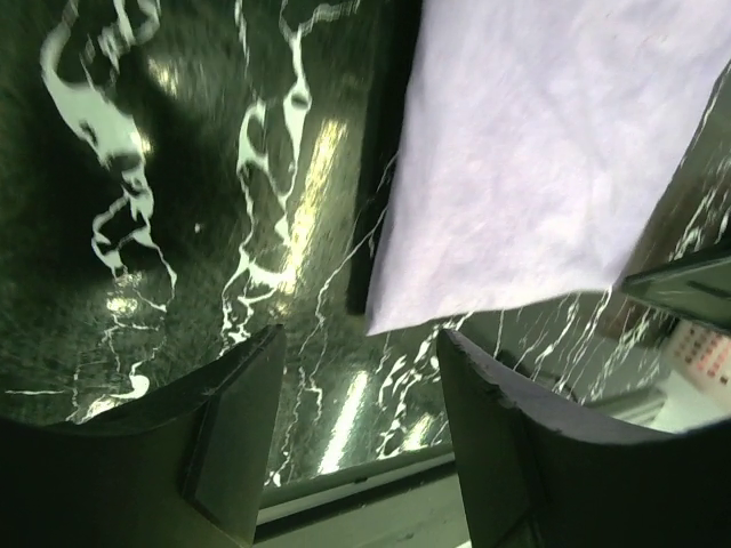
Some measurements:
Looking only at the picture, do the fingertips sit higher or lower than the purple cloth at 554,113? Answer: Lower.
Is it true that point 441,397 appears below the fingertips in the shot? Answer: Yes.
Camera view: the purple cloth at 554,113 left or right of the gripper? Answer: right
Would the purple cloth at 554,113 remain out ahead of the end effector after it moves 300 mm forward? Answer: No.
